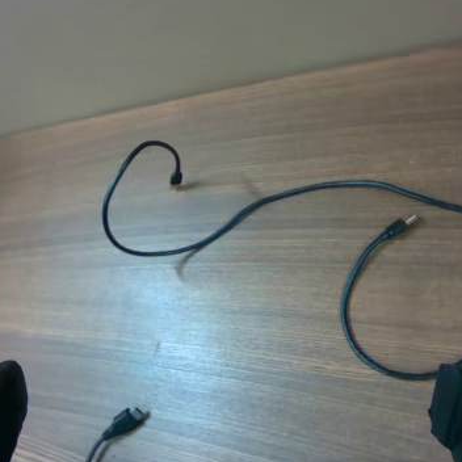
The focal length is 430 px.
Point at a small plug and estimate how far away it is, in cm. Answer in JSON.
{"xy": [131, 418], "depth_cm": 45.6}
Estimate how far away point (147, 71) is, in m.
0.628
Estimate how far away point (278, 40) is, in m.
0.537
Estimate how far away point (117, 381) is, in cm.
49.7
